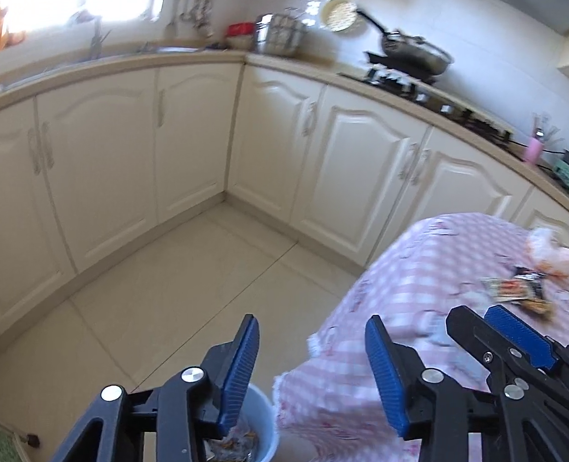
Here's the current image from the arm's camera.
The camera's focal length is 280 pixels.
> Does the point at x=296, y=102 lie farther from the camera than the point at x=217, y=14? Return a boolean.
false
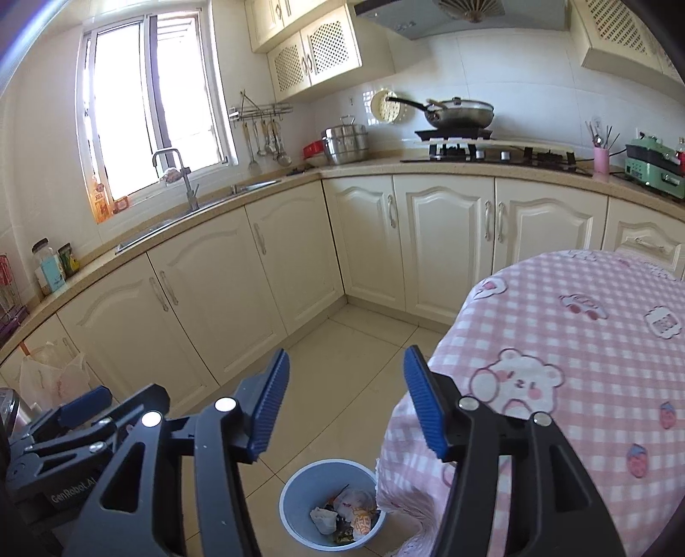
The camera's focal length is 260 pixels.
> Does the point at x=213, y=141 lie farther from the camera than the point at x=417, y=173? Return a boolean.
true
